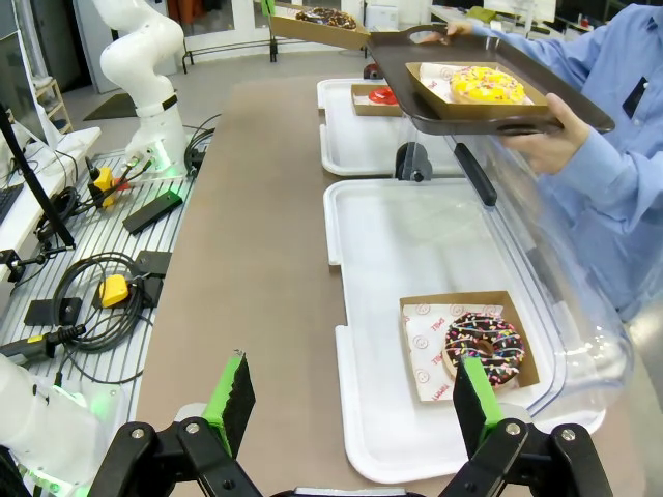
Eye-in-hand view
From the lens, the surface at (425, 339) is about 17 in away.
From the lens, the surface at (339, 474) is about 13 in away.
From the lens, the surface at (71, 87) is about 145 in away.
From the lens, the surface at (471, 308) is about 17 in away.
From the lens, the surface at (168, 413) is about 15 in away.
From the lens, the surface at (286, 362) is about 17 in away.
